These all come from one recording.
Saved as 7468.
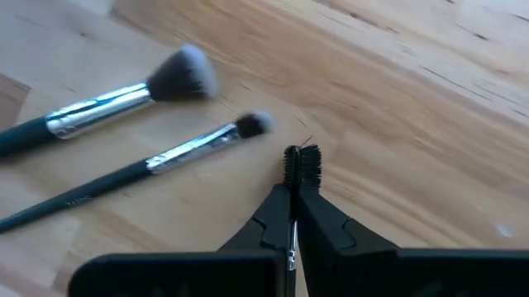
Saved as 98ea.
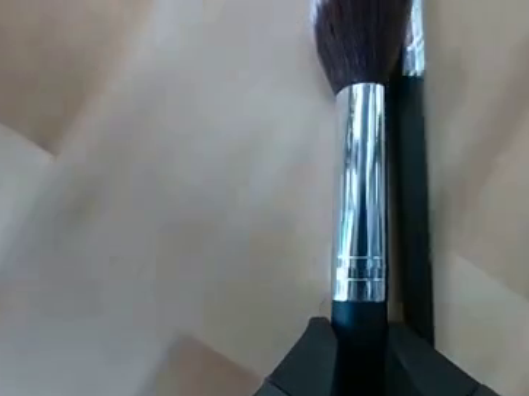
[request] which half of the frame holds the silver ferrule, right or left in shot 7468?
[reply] Left.
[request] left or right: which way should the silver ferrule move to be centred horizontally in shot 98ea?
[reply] Left.
